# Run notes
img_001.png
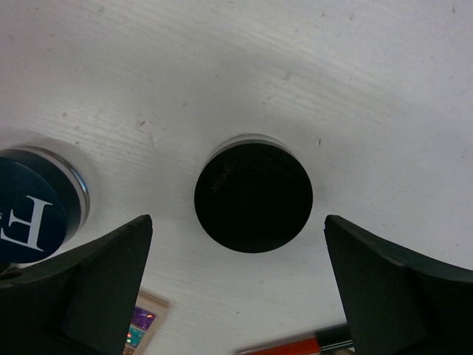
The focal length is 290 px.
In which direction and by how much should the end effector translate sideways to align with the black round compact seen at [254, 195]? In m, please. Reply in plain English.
For the fingers to line up with the black round compact seen at [254, 195], the hand should shift 0.009 m right.
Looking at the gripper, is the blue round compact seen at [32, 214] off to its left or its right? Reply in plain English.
Aligning the TCP with the blue round compact seen at [32, 214] requires a shift to the left.
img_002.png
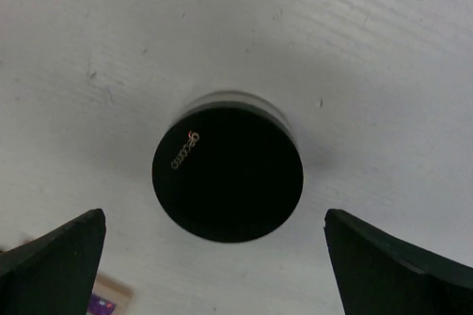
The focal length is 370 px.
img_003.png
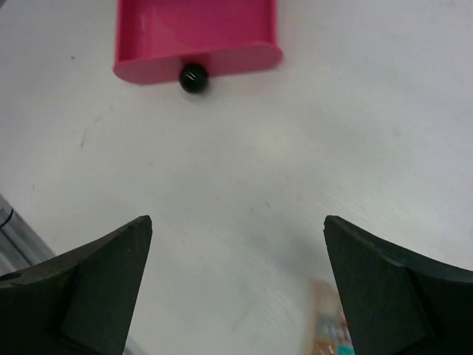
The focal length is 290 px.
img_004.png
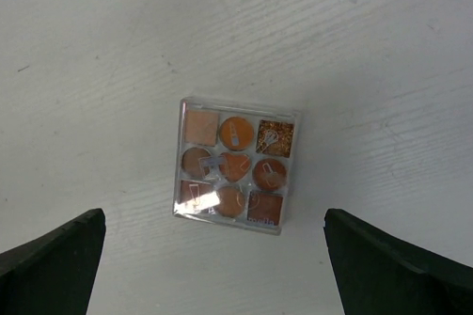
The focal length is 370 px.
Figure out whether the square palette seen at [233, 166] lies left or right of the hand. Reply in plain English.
Relative to my fingers, the square palette seen at [233, 166] is on my right.
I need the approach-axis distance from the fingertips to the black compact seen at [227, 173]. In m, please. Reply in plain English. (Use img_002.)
Along where the gripper points, the separation between its tips and the black compact seen at [227, 173] is 0.015 m.
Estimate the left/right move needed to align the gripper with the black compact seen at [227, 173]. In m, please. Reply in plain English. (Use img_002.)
Compared with the fingertips, the black compact seen at [227, 173] sits off to the side by 0.006 m right.
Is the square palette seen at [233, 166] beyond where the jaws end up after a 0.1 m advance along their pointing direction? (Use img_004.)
no
